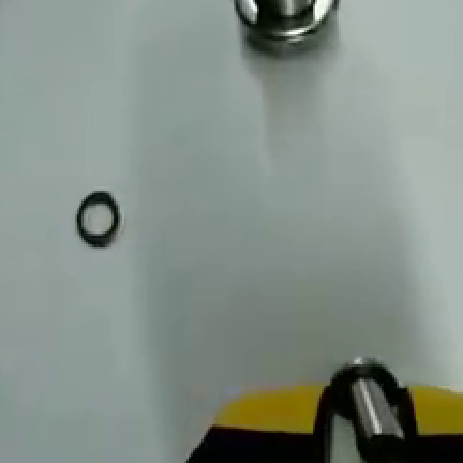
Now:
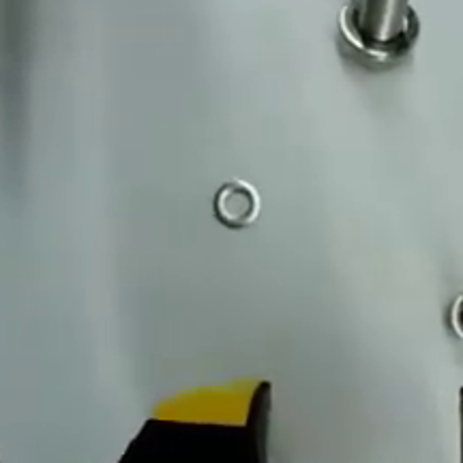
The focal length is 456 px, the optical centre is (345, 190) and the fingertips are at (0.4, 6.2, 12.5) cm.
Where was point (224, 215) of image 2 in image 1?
[86, 231]
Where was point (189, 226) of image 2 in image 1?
[50, 243]
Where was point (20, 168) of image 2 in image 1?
out of view
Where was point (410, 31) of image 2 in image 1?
[323, 2]
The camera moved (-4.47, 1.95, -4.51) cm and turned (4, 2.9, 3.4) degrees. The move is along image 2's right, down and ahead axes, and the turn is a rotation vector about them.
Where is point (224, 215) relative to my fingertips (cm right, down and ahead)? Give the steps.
Same point in image 1: (86, 231)
Lens distortion: too large to triangulate
Depth by eye ≈ 17.8 cm
Right of the camera ≈ -4.9 cm
Down from the camera ≈ 1.0 cm
From the fingertips = (right, down, depth) - fingertips = (-4.9, 1.0, 17.8) - (0.4, 6.2, 12.5) = (-5.3, -5.2, 5.3) cm
Between the fingers? no
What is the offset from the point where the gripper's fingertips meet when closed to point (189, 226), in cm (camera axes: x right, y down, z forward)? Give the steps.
Same point in image 1: (50, 243)
Lens distortion: too large to triangulate
Depth by eye ≈ 17.6 cm
Right of the camera ≈ -6.3 cm
Down from the camera ≈ 1.4 cm
From the fingertips = (right, down, depth) - fingertips = (-6.3, 1.4, 17.6) - (0.4, 6.2, 12.5) = (-6.7, -4.8, 5.1) cm
Between the fingers? no
